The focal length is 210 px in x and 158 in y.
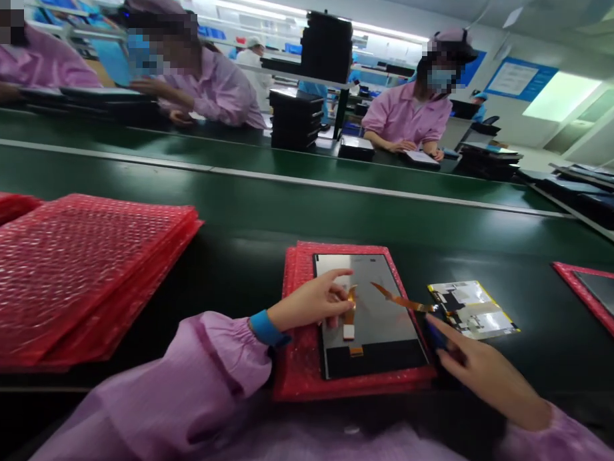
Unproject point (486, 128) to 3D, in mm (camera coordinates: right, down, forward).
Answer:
(2982, -2245, 3074)

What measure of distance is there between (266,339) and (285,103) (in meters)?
0.978

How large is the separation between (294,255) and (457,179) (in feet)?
3.294

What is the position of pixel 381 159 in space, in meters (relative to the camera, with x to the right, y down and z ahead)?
(0.452, -0.562, 1.224)

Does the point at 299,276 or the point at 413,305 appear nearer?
the point at 413,305

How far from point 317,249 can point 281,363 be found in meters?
0.234

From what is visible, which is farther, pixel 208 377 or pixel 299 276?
pixel 299 276

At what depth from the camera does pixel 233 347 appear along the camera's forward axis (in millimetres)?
235

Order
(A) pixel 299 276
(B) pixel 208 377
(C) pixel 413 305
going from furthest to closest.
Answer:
(A) pixel 299 276
(C) pixel 413 305
(B) pixel 208 377

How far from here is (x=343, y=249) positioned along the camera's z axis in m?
0.432

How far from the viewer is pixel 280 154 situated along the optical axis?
1.014m

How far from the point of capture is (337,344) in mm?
280

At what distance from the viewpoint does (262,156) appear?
1333 mm

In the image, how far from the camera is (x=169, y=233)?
379 millimetres

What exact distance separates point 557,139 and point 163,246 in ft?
29.889

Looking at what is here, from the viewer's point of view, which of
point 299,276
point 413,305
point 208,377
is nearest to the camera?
point 208,377

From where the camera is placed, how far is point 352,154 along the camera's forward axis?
38.62 inches

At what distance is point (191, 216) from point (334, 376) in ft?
1.280

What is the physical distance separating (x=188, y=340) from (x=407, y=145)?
121.9 cm

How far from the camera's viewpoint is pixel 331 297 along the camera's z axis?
32.3 cm

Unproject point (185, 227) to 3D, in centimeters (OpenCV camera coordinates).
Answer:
(-20.2, -0.5, 40.6)

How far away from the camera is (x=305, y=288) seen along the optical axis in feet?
0.928
